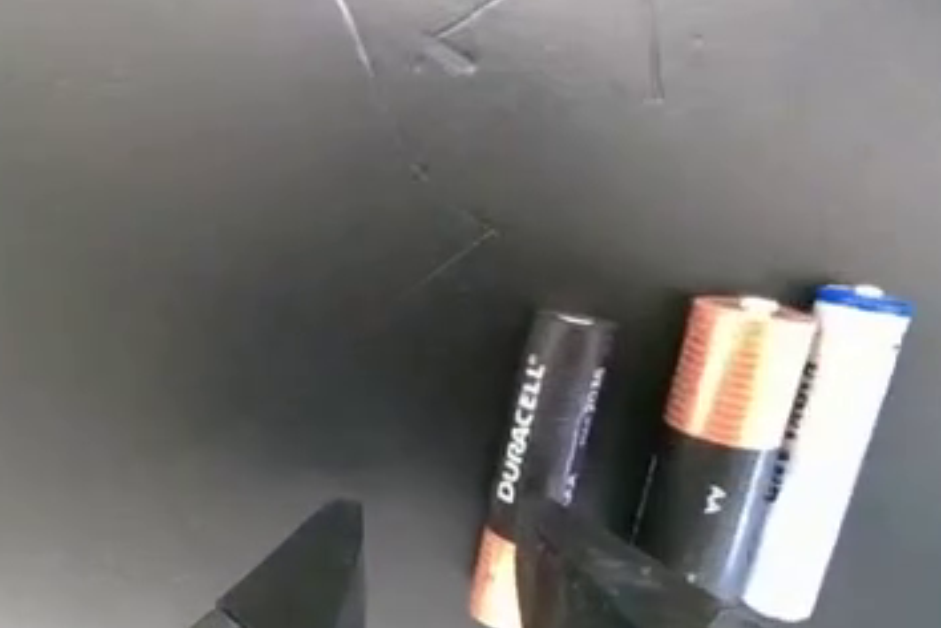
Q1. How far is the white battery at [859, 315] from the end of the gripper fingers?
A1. ~61 millimeters

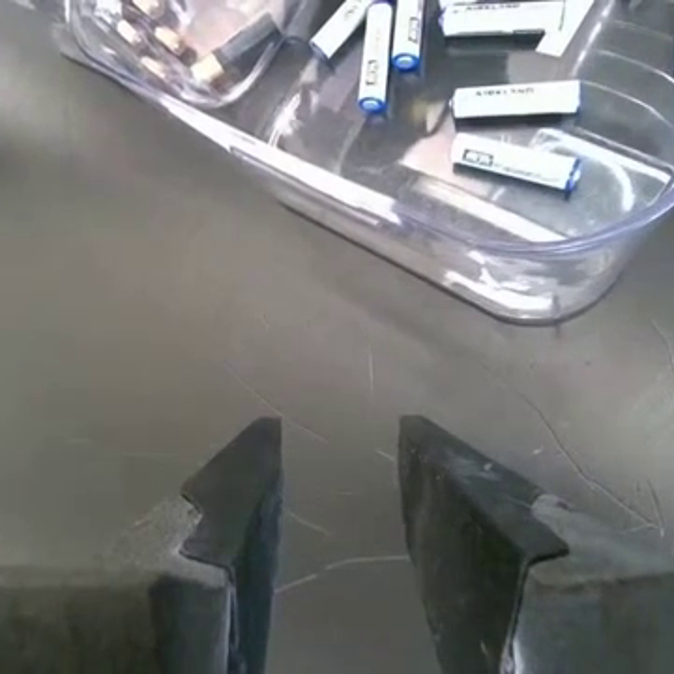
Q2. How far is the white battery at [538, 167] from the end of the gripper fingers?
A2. ~147 millimeters

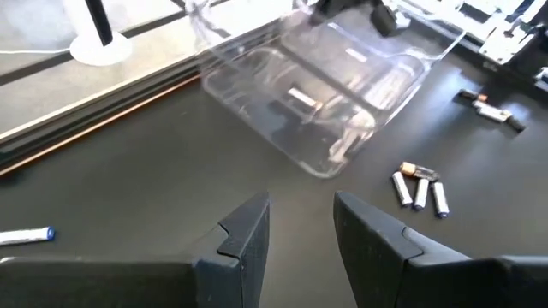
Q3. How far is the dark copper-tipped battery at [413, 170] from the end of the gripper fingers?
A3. ~291 millimeters

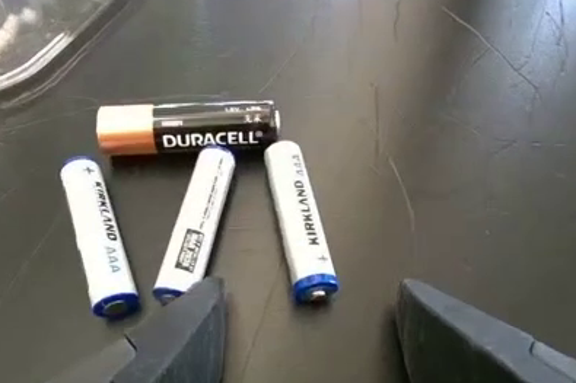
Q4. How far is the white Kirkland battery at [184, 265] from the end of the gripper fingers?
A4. ~31 millimeters

